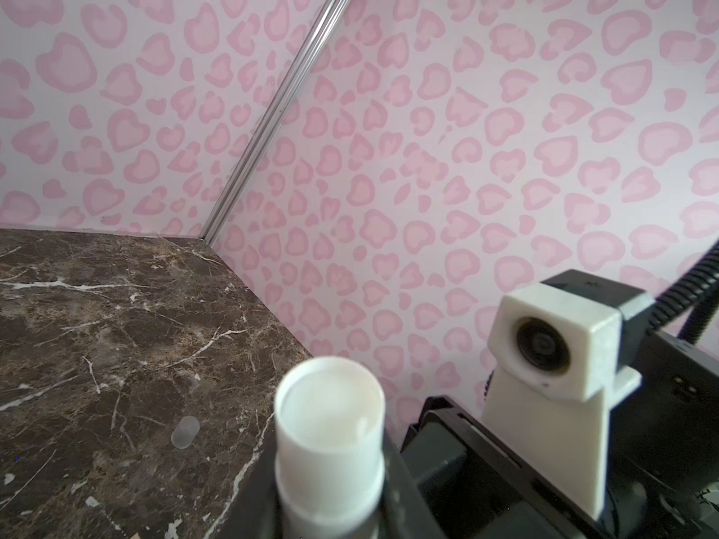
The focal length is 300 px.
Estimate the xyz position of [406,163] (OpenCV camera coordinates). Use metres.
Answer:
(0.101, -0.226, 0.702)

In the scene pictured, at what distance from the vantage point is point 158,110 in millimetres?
525

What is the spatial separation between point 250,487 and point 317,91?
0.822 m

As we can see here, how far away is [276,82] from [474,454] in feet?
2.653

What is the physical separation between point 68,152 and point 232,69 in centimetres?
33.7

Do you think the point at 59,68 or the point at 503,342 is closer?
the point at 503,342

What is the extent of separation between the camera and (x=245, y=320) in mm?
631

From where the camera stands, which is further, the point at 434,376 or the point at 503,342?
the point at 434,376

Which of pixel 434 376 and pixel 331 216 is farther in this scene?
pixel 331 216

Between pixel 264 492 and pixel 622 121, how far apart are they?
0.794 meters

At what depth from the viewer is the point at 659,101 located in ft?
1.952

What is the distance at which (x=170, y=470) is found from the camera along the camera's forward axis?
321mm

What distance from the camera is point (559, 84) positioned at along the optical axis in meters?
0.628

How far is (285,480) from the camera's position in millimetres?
62

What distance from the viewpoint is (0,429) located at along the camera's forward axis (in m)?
0.245

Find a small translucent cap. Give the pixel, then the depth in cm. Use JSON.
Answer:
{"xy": [185, 431], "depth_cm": 35.3}

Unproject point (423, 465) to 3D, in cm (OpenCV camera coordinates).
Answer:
(2.6, 7.7, 13.0)

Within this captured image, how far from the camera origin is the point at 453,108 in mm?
674
